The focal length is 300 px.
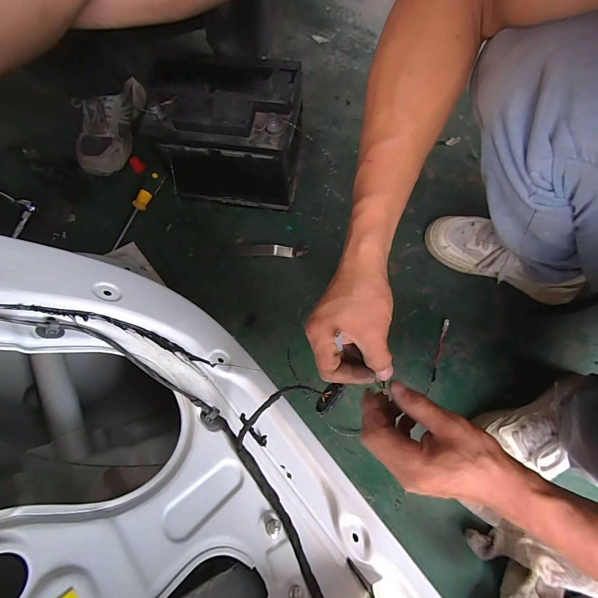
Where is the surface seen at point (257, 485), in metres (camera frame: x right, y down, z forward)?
(-0.041, 0.185, 0.300)

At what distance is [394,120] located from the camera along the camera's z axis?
24.0cm

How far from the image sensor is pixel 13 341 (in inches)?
10.08

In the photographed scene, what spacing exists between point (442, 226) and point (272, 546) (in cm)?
52.5

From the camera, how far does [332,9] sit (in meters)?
0.797

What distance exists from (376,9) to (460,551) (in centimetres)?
116.8

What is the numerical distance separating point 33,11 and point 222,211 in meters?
0.364

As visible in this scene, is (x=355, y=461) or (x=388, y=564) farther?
(x=355, y=461)

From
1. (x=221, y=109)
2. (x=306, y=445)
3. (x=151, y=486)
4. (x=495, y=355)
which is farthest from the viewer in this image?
(x=495, y=355)

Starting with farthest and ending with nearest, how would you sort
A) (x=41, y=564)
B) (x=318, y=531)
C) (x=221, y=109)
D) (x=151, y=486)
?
(x=221, y=109)
(x=318, y=531)
(x=151, y=486)
(x=41, y=564)

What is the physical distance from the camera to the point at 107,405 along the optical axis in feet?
1.239

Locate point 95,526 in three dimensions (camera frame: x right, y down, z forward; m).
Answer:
(-0.138, 0.154, 0.205)

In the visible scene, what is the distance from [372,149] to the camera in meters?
0.254

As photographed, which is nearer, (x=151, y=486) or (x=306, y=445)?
(x=151, y=486)

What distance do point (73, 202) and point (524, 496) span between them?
848 millimetres

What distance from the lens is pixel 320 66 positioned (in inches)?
28.90

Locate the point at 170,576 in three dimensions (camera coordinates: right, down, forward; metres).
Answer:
(-0.090, 0.195, 0.213)

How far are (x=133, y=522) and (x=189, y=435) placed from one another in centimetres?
8.1

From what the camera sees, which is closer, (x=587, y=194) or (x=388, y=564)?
(x=587, y=194)

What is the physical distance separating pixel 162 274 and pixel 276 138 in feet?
1.064

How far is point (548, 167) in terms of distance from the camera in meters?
0.244

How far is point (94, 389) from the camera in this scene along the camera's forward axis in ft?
1.255

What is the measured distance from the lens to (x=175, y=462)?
0.269 metres
